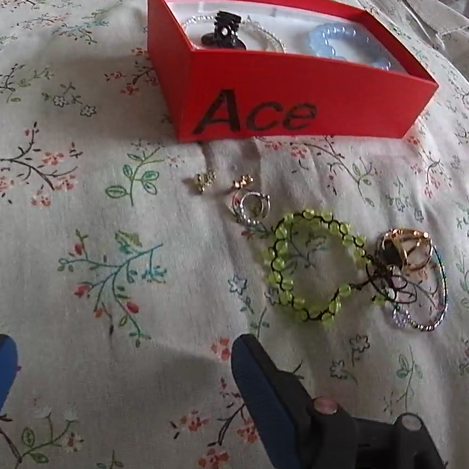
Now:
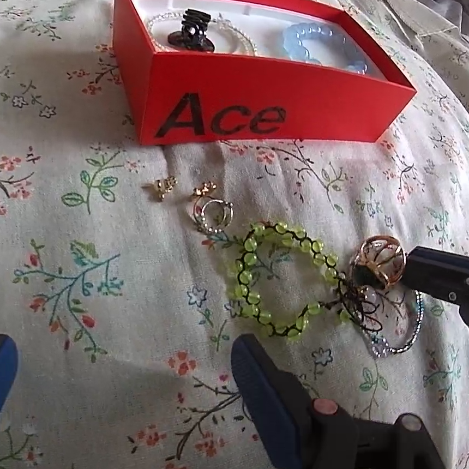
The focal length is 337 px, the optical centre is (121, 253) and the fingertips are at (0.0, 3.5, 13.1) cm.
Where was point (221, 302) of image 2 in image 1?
[261, 290]
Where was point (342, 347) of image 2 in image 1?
[379, 334]
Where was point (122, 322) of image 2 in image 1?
[165, 308]
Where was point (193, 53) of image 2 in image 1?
[228, 51]
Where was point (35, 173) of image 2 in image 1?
[78, 167]
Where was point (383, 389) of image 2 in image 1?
[418, 377]
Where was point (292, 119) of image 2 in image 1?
[322, 115]
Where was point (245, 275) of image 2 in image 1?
[277, 262]
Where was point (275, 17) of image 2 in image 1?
[300, 19]
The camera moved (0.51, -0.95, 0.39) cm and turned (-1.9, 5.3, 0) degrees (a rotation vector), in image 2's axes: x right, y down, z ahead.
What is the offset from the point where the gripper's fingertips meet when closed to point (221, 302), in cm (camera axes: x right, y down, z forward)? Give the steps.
Match in image 1: (261, 290)
Lens distortion: large, but it mostly cancels out here
Without the rotation = (261, 290) rotated by (1.9, -5.3, 0) degrees = (225, 278)
Disparity in y = 278 - 302 = -24 px
Pixels from centre = 278 - 253 = 25 px
Depth = (focal length × move down - pixels from centre × move ahead) / disparity = (337 × (-0.95) - 25 × 0.39) / (-24) = (-320.15 - 9.75) / (-24) = -329.9 / (-24) = 13.7 cm
Right of the camera ≈ 4.3 cm
Down from the camera ≈ 2.1 cm
Offset = (right, down, depth) - fingertips = (4.3, 2.1, 13.7) - (0.0, 3.5, 13.1) = (4.3, -1.4, 0.6) cm
Between the fingers? maybe
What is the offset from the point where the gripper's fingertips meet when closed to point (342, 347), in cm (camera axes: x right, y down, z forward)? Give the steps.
Match in image 1: (379, 334)
Lens distortion: large, but it mostly cancels out here
Without the rotation = (379, 334) rotated by (1.9, -5.3, 0) degrees = (331, 318)
Disparity in y = 318 - 347 = -29 px
Pixels from centre = 318 - 253 = 65 px
Depth = (focal length × move down - pixels from centre × move ahead) / disparity = (337 × (-0.95) - 65 × 0.39) / (-29) = (-320.15 - 25.35) / (-29) = -345.5 / (-29) = 11.9 cm
Right of the camera ≈ 9.6 cm
Down from the camera ≈ 4.1 cm
Offset = (right, down, depth) - fingertips = (9.6, 4.1, 11.9) - (0.0, 3.5, 13.1) = (9.6, 0.6, -1.2) cm
Between the fingers? no
